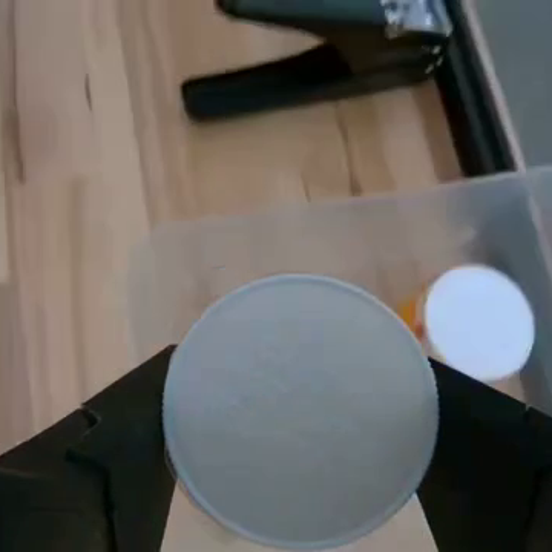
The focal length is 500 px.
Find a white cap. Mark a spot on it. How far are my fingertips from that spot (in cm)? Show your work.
Where the fingertips would meet: at (297, 364), depth ≈ 10.9 cm
White cap: at (480, 327), depth ≈ 18.7 cm
Ahead = object depth - fingertip depth = 18.7 - 10.9 = 7.8 cm
Right of the fingertips ≈ 7.7 cm
Down from the fingertips ≈ 0.0 cm
Total distance = √(ahead² + right² + down²) = √(7.8² + 7.7² + 0.0²) = 11.0 cm
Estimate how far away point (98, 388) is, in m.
0.237
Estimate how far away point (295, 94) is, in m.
0.274
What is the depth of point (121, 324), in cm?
24.5
